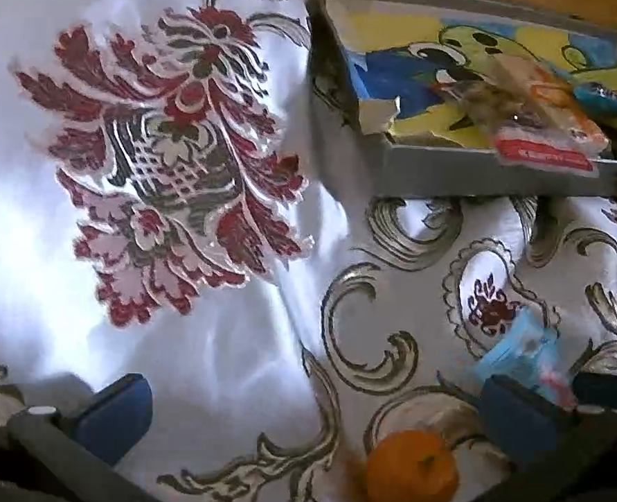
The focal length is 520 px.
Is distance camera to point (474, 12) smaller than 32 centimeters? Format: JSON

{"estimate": false}

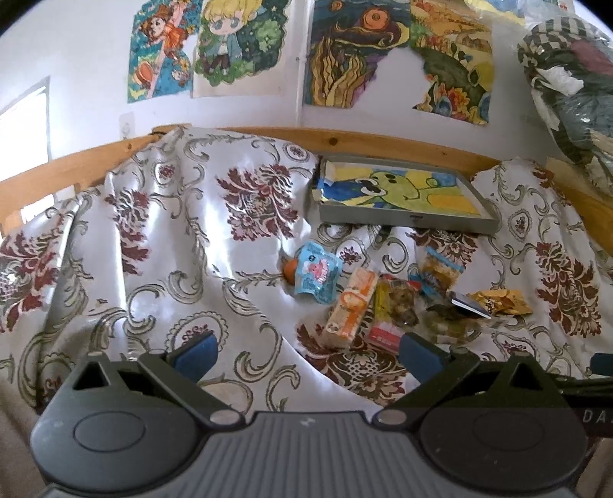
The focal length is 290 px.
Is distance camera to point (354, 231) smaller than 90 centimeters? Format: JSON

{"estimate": true}

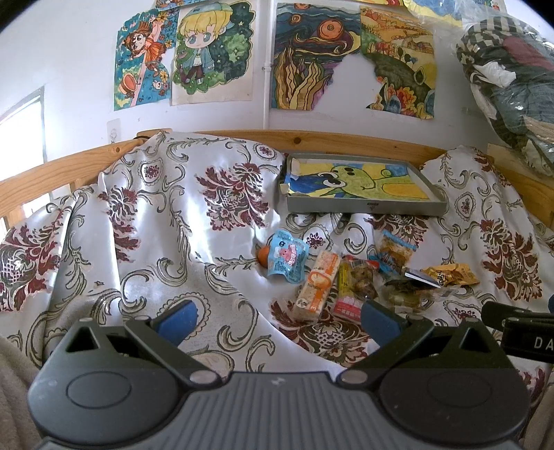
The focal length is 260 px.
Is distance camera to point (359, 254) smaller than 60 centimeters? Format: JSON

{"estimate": true}

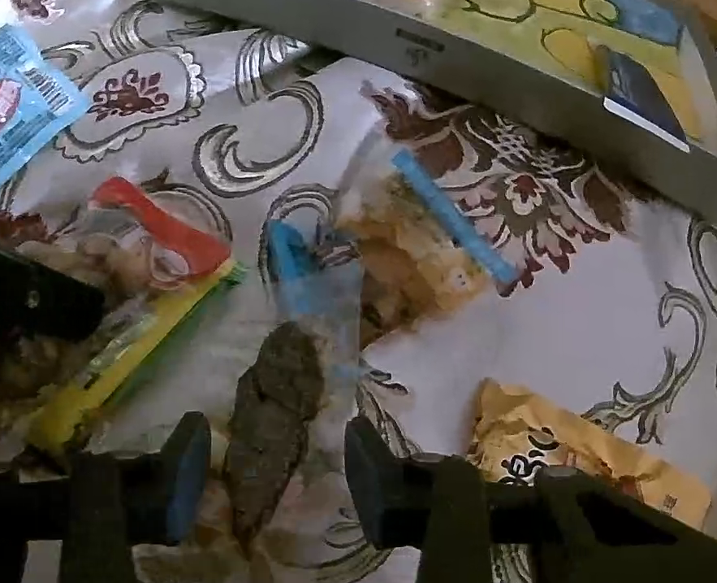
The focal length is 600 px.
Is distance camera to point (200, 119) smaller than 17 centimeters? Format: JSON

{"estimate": false}

